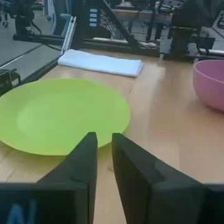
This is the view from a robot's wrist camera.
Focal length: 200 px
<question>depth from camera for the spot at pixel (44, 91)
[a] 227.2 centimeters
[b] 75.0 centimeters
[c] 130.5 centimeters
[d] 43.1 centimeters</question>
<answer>d</answer>
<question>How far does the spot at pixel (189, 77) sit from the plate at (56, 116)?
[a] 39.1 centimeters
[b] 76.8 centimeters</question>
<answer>a</answer>
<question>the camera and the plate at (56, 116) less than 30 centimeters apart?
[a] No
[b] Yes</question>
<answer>a</answer>
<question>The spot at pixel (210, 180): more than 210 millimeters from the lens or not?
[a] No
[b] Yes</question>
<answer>b</answer>
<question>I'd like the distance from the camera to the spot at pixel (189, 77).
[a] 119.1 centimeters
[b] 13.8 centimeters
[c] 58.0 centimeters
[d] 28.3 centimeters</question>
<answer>c</answer>
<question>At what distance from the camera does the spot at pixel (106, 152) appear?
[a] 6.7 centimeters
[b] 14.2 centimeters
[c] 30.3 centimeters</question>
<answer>c</answer>
